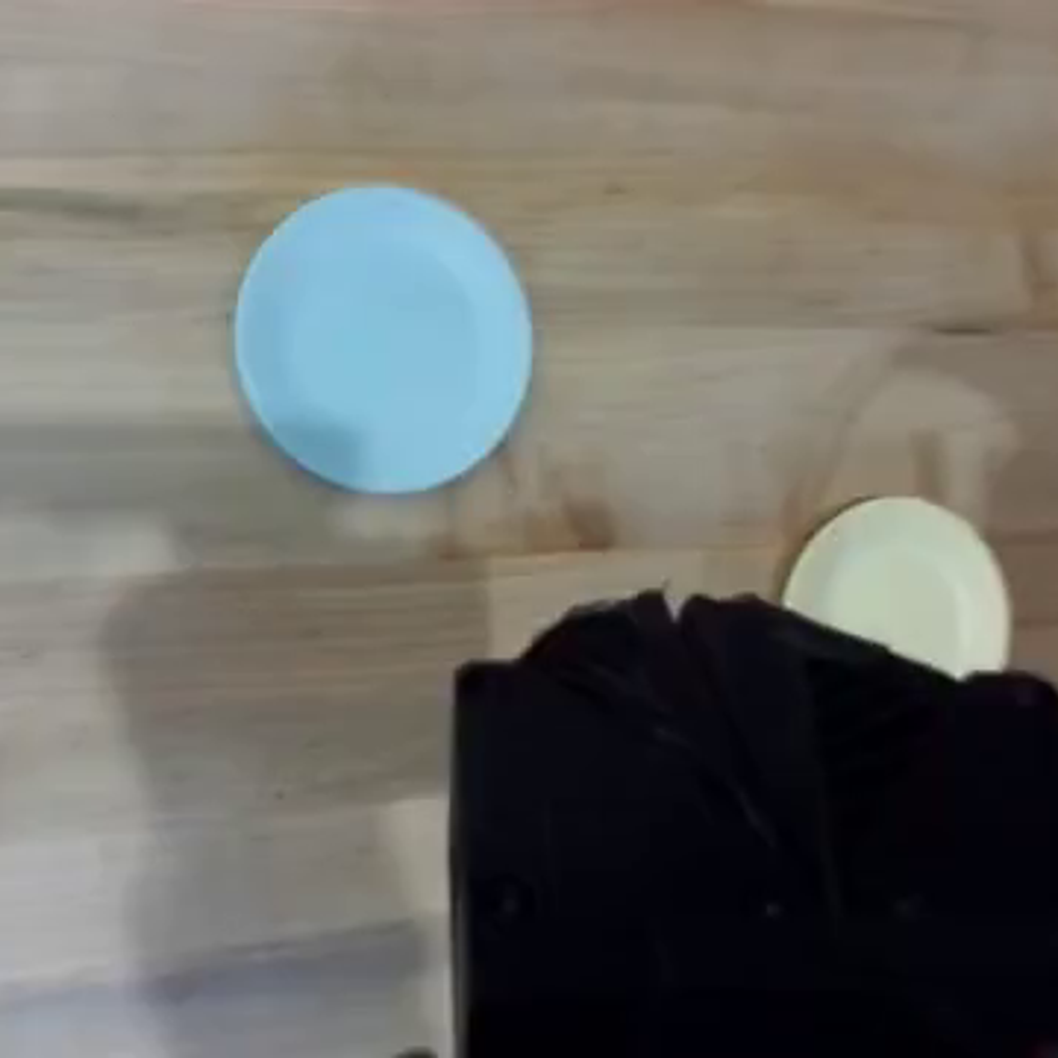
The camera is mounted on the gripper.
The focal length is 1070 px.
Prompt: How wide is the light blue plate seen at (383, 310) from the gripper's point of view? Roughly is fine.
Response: Around 11 cm, I'd say.

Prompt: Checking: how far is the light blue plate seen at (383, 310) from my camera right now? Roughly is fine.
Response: 41 cm from the camera.

